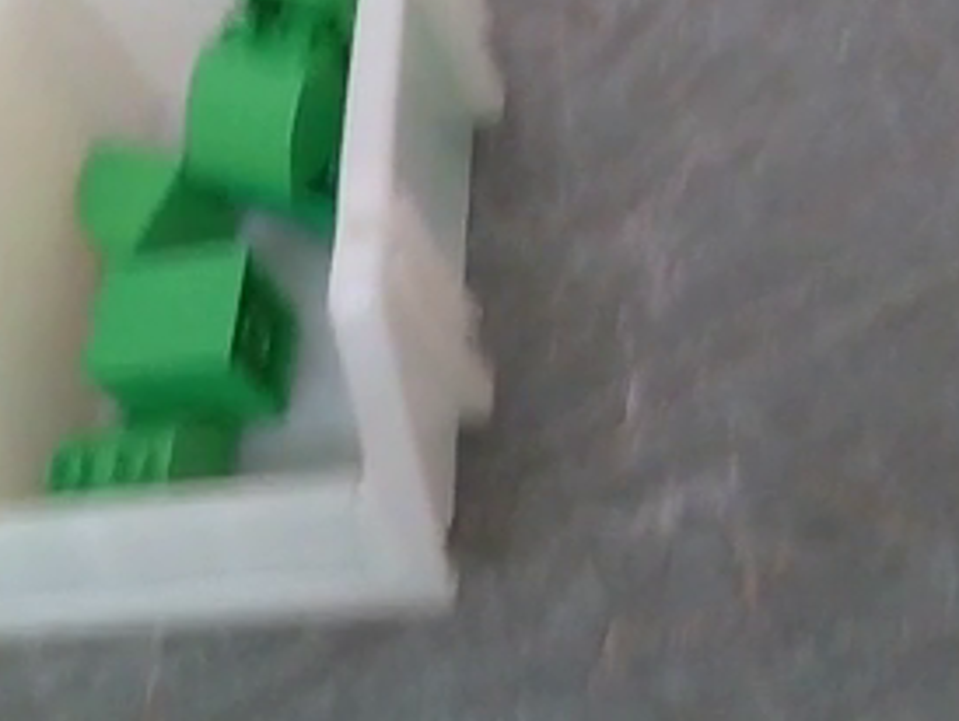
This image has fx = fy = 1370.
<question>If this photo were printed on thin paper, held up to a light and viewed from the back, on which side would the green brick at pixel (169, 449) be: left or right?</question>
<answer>Right.</answer>
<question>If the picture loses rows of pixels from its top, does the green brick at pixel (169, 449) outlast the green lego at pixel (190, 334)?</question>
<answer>Yes.</answer>
